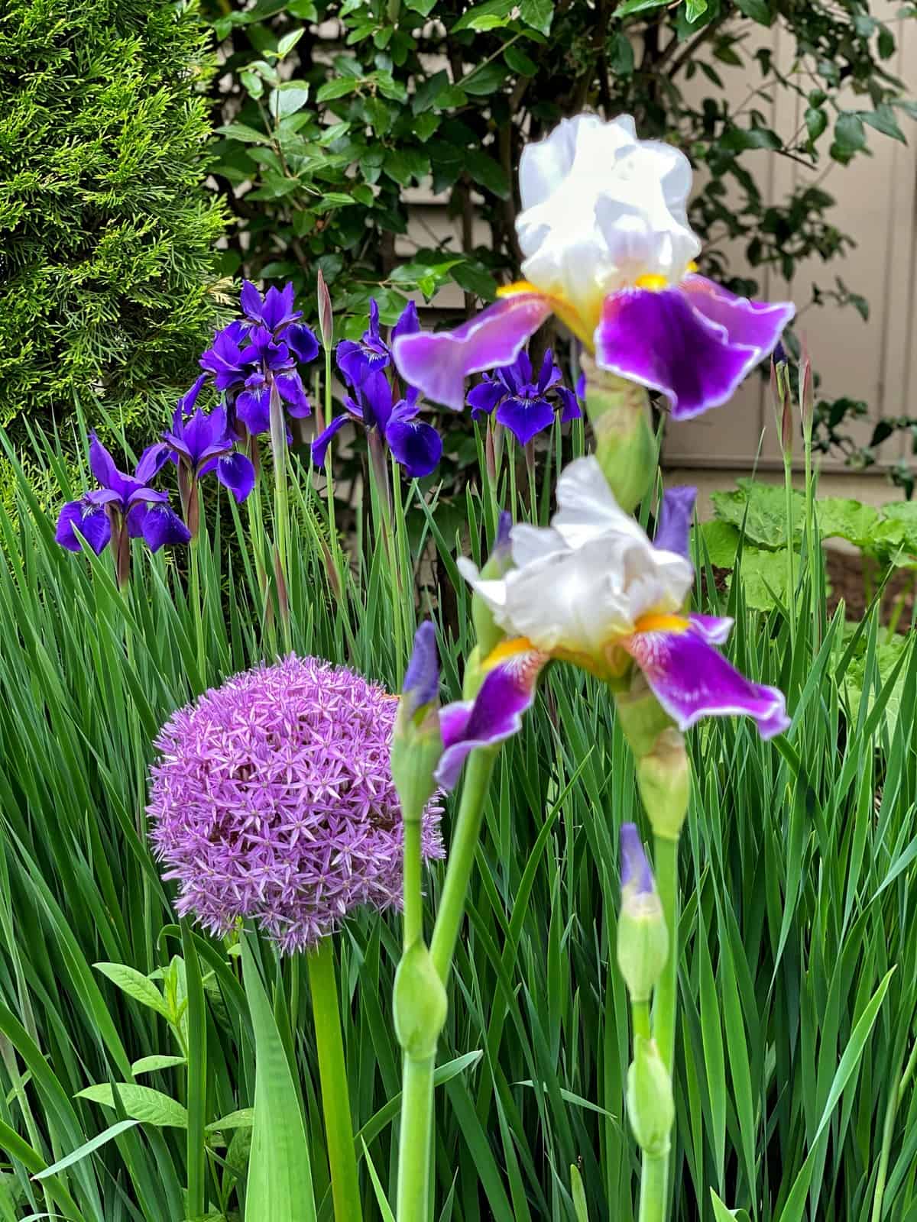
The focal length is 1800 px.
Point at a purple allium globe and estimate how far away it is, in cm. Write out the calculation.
Pixel: (281, 802)
Edge pixels: (279, 946), (296, 657)
Apparent size = √((296 − 279)² + (946 − 657)²) = 289 px
Physical size ≈ 11.1 cm
Depth = focal length × physical size ÷ apparent size = 1800 × 11.1 ÷ 289 = 69.1 cm
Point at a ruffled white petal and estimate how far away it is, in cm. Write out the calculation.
Pixel: (602, 211)
Edge pixels: (582, 315), (623, 115)
Apparent size = √((623 − 582)² + (315 − 115)²) = 204 px
Physical size ≈ 6.2 cm
Depth = focal length × physical size ÷ apparent size = 1800 × 6.2 ÷ 204 = 54.7 cm
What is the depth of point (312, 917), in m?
0.679
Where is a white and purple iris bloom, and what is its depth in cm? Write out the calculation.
Pixel: (609, 276)
Edge pixels: (400, 339), (792, 309)
Apparent size = √((792 − 400)² + (339 − 309)²) = 393 px
Physical size ≈ 11.9 cm
Depth = focal length × physical size ÷ apparent size = 1800 × 11.9 ÷ 393 = 54.5 cm
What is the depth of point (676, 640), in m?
0.502
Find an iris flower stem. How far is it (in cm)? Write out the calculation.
Pixel: (280, 509)
Edge pixels: (273, 384), (287, 651)
Apparent size = √((287 − 273)² + (651 − 384)²) = 267 px
Physical size ≈ 15.0 cm
Depth = focal length × physical size ÷ apparent size = 1800 × 15.0 ÷ 267 = 101.1 cm
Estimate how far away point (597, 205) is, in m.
0.538
